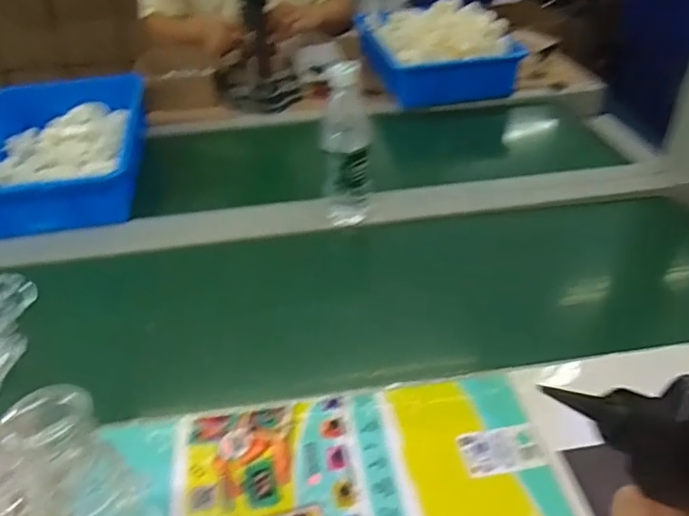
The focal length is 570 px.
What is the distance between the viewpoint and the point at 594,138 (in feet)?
3.971

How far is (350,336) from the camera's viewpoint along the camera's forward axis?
104.2 centimetres

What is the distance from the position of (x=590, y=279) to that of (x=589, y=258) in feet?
0.130

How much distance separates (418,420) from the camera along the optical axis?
1.860ft

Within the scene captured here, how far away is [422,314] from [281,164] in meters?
0.799

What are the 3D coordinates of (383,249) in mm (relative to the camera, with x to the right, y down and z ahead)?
(68, -14, 995)

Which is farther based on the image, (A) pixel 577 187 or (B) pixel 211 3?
(B) pixel 211 3

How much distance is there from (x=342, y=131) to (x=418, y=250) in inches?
12.06

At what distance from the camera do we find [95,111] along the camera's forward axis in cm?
109.7

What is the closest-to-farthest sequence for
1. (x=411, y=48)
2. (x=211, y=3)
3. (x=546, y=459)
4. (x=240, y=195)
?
1. (x=546, y=459)
2. (x=411, y=48)
3. (x=211, y=3)
4. (x=240, y=195)

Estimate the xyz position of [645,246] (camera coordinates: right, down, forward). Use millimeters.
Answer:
(489, -19, 929)

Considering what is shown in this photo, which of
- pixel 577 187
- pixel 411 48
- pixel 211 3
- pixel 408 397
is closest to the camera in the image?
pixel 408 397

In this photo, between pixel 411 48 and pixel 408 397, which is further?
pixel 411 48

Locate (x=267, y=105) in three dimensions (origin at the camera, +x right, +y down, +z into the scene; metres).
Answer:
(-0.163, -0.321, 1.198)

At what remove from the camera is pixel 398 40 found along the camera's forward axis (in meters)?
1.199

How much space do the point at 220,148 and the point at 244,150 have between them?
69mm

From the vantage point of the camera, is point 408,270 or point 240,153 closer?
point 408,270

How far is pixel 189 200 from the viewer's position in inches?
65.84

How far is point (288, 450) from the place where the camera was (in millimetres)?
544

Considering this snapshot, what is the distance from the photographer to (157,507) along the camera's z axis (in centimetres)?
49.9

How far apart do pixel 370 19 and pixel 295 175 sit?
19.28 inches

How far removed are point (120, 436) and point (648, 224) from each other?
2.707 feet

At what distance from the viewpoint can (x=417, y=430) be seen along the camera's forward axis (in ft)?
1.830
